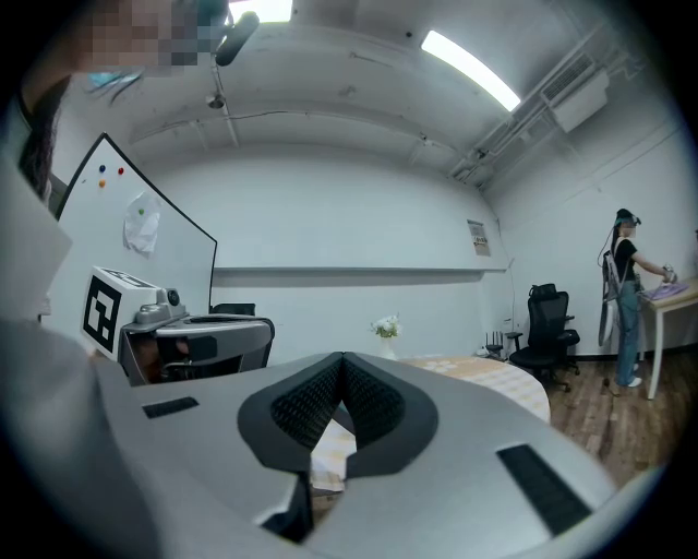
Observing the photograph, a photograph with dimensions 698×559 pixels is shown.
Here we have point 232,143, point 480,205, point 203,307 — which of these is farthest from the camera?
point 480,205

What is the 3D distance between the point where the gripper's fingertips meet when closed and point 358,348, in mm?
1435

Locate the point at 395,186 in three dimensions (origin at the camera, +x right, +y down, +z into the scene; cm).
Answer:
(55.9, -109.3, 181.0)

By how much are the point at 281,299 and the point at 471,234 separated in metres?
2.56

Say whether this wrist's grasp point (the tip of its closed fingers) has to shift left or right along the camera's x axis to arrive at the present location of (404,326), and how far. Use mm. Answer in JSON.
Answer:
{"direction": "right", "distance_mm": 562}

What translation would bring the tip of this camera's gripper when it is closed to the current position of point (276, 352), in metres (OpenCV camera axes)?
(-0.595, 0.575, 1.123)

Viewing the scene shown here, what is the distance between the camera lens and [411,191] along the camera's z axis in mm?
1864

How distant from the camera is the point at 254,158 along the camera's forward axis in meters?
1.46

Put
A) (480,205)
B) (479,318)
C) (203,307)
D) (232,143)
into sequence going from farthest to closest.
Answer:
(480,205), (479,318), (232,143), (203,307)

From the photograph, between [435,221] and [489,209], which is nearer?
[435,221]

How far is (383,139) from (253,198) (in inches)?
67.89

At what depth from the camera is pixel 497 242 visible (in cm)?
216.7

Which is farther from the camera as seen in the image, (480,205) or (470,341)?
(480,205)

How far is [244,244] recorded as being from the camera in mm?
1246

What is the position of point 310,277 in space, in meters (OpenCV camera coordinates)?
(-0.350, 0.013, 1.452)

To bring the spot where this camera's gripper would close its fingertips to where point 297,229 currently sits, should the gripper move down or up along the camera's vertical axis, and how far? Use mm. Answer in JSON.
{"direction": "up", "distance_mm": 464}

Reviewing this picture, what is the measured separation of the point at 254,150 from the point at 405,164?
6.431 ft

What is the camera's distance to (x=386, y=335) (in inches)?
29.43

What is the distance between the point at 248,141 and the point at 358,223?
177.6 centimetres

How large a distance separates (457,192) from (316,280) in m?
2.51

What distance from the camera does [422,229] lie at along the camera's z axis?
68.74 inches

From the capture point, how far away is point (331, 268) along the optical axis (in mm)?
1385

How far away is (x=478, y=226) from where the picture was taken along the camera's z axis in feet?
6.91

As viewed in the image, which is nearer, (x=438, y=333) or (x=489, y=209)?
(x=438, y=333)

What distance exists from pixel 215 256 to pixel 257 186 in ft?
2.60

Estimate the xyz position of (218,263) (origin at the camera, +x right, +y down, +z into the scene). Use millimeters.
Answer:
(-1089, -106, 1161)

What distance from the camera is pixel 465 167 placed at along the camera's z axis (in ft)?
6.62
